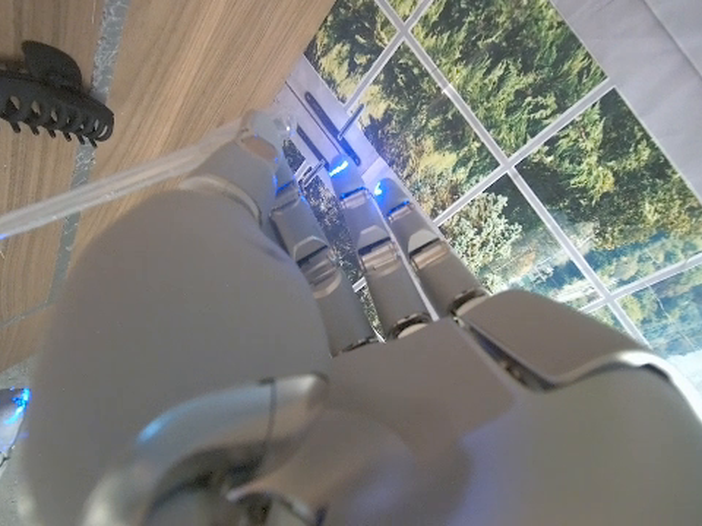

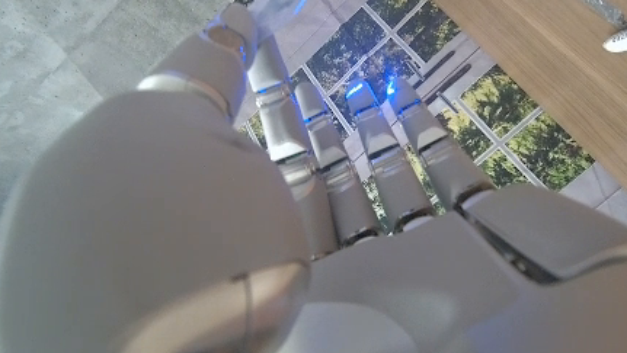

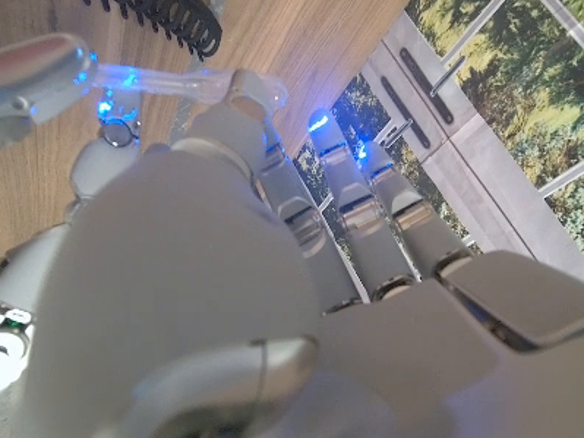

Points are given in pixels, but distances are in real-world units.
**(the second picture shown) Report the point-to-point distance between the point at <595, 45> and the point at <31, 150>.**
It's about 1.429 m.

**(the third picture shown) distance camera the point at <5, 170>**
Its depth is about 0.382 m.

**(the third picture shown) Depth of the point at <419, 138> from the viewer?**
Depth: 0.461 m.

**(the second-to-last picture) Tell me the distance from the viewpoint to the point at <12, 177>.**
1.181 m or so.

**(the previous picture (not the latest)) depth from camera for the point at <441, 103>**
0.602 m.

